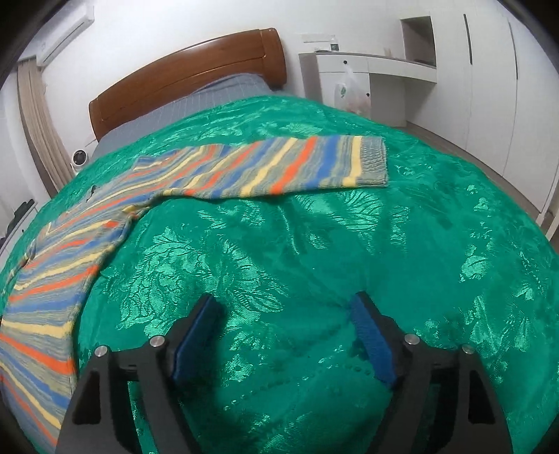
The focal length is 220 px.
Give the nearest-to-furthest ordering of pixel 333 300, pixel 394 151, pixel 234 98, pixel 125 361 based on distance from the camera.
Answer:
pixel 125 361 → pixel 333 300 → pixel 394 151 → pixel 234 98

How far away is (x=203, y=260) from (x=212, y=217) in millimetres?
47

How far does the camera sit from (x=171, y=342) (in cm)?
7.0

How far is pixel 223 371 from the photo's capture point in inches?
3.28

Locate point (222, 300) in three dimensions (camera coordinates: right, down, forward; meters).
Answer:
(-0.032, 0.033, 0.112)

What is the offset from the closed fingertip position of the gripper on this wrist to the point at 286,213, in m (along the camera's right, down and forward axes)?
(0.003, -0.055, 0.027)

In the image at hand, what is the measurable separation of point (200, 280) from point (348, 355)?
3.63 inches

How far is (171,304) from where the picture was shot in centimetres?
11.1

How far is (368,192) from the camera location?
0.15 metres

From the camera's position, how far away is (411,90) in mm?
1602

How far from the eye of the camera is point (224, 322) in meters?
0.10

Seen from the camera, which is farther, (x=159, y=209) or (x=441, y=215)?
(x=159, y=209)

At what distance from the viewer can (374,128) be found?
26.7cm

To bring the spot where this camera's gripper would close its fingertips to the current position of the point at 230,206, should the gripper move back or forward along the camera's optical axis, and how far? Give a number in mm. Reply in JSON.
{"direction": "forward", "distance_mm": 47}

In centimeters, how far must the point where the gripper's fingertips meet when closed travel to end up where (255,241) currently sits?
4.1

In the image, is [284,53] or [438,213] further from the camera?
[284,53]

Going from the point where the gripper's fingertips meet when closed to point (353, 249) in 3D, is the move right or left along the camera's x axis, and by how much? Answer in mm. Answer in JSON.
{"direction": "right", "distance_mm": 41}

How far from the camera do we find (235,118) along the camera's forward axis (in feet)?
1.50

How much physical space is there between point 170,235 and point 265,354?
0.12m

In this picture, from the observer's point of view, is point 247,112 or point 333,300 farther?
point 247,112

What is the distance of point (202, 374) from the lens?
0.08 m

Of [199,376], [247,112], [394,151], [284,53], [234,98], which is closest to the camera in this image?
[199,376]

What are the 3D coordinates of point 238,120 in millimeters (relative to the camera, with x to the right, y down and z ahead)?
(-98, -272, 434)

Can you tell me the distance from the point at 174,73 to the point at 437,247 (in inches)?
78.53

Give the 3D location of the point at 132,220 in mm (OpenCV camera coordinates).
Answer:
(-157, -20, 190)

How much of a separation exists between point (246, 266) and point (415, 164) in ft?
0.56

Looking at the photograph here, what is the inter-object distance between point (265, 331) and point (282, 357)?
0.01 meters
